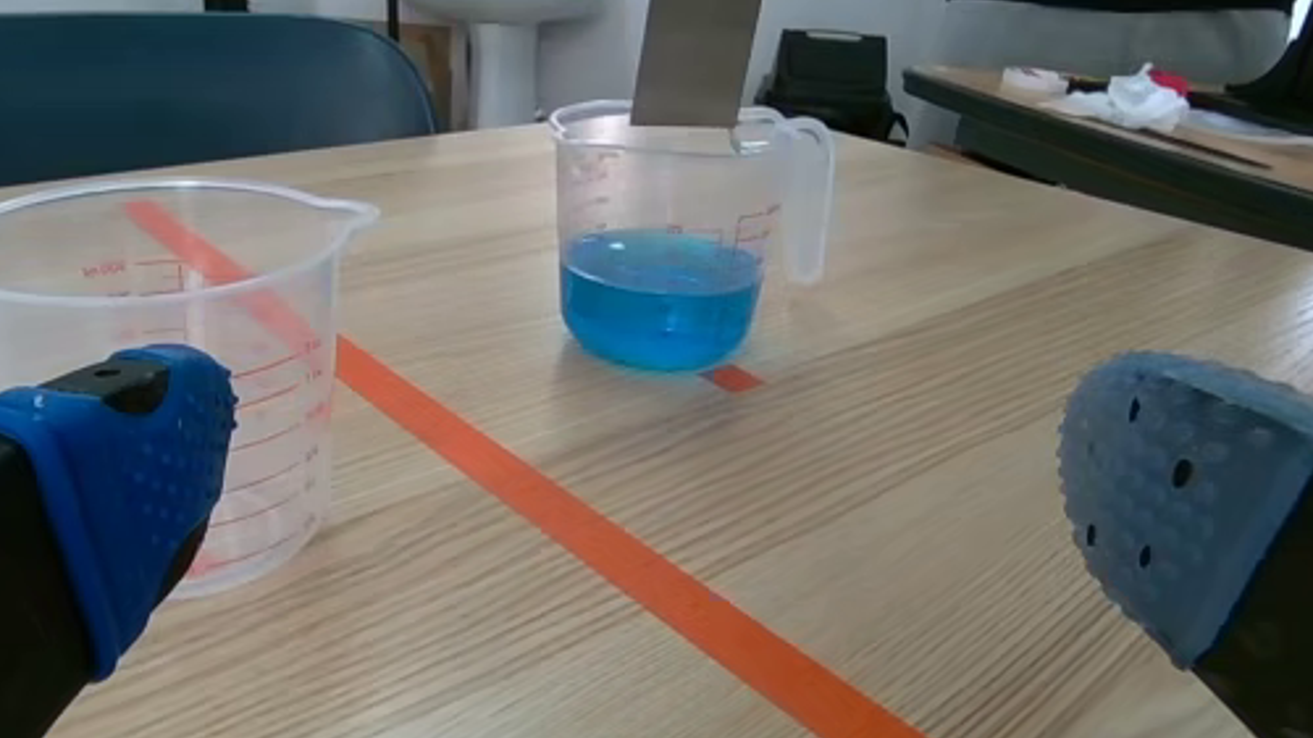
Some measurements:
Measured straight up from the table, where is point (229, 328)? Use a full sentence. Point (229, 328) is 0.078 m above the table.
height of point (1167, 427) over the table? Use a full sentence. Point (1167, 427) is 0.125 m above the table.
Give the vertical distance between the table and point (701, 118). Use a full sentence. Measured up from the table, point (701, 118) is at 0.094 m.
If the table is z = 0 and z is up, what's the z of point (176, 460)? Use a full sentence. Relative to the table, the height of point (176, 460) is 0.113 m.
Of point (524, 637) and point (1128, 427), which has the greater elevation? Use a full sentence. Of point (524, 637) and point (1128, 427), point (1128, 427) is higher.
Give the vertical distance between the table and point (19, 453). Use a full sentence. Relative to the table, the height of point (19, 453) is 0.122 m.
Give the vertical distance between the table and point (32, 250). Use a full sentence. Point (32, 250) is 0.076 m above the table.
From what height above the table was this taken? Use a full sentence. The lens's height over the table is 0.164 m.
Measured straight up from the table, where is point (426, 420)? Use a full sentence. Relative to the table, the height of point (426, 420) is 0.000 m.
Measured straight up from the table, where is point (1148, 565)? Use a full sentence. Point (1148, 565) is 0.112 m above the table.
